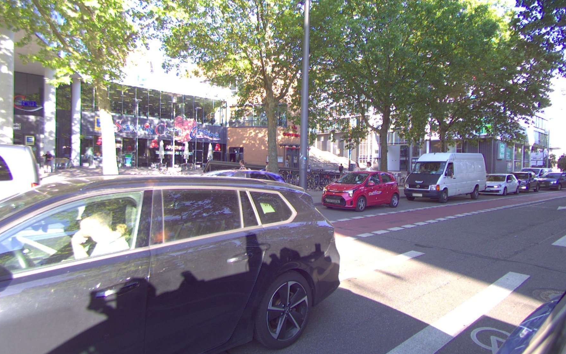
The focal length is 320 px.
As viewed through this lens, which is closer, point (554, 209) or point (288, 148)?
point (554, 209)

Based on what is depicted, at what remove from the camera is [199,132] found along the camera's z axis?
43.5 meters

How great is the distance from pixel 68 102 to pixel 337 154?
57.7m

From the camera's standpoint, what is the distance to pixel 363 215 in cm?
1039

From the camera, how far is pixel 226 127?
4620cm

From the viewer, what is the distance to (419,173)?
16.4 m

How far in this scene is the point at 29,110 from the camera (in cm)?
2840

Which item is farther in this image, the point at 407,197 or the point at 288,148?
the point at 288,148

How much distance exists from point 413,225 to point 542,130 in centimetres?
7966

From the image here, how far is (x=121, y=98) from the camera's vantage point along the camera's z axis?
45328mm

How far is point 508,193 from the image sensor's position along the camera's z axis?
70.9ft

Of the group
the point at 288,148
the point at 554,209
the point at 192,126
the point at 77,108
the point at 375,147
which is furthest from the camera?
the point at 375,147

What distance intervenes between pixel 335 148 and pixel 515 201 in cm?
6445

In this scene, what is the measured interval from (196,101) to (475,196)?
40077mm

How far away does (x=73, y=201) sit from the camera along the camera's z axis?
6.23 feet

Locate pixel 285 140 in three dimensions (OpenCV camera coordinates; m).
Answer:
(0.31, -5.11, 45.28)

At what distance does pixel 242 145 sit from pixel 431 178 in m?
32.6

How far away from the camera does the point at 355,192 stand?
37.7 feet

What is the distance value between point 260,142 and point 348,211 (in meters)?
34.5

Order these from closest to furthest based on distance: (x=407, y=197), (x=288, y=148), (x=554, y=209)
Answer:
(x=554, y=209)
(x=407, y=197)
(x=288, y=148)

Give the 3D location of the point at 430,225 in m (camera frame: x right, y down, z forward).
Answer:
(4.04, 1.27, 8.87)

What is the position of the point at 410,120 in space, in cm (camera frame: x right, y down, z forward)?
(1395, -597, 3500)
